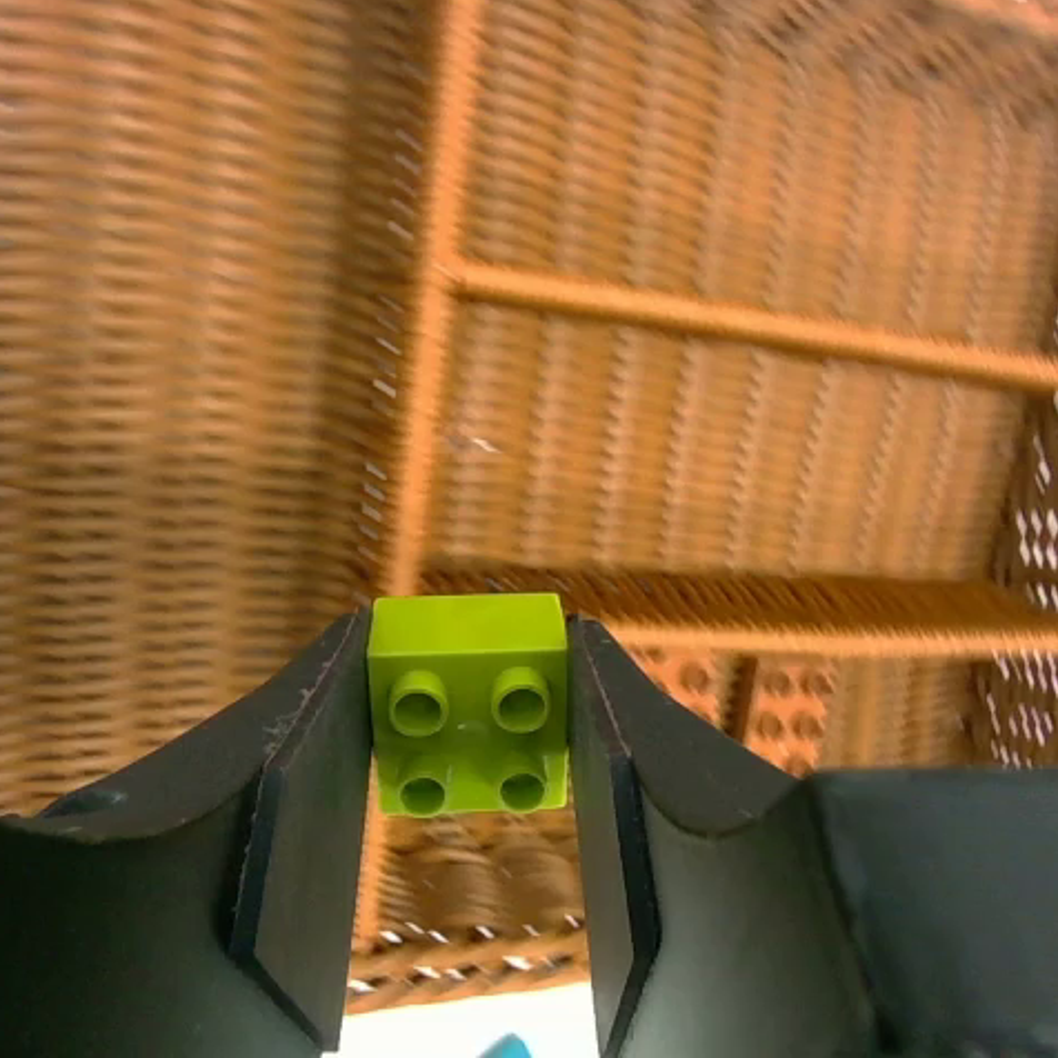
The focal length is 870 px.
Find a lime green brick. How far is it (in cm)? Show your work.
Position in the image: (465, 667)
Edges: (464, 597), (474, 810)
Apparent size = √((474 - 464)² + (810 - 597)²) = 213 px
Real size ≈ 3.4 cm
Depth = focal length × real size / apparent size = 870 × 3.4 / 213 = 13.9 cm
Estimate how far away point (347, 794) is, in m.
0.115
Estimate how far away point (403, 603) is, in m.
0.141
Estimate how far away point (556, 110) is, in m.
0.248
